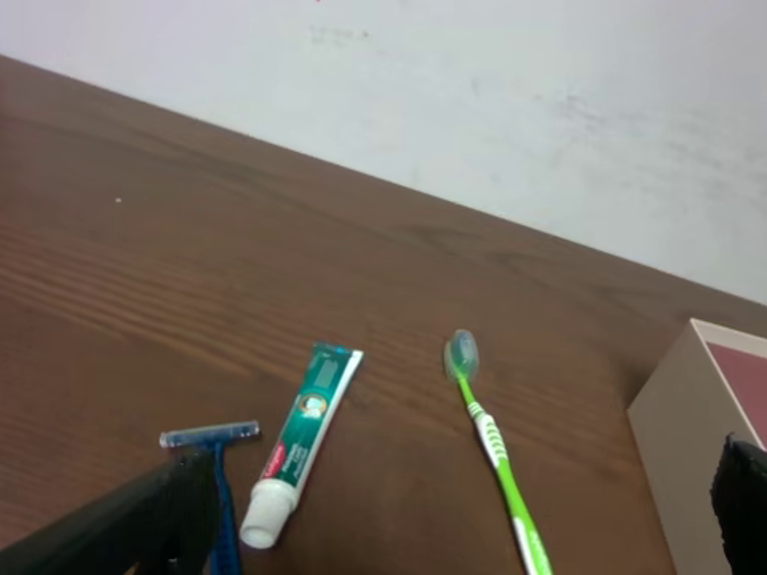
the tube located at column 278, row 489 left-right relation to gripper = left
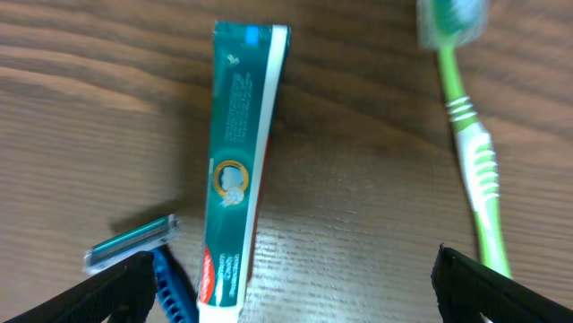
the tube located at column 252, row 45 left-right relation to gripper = left
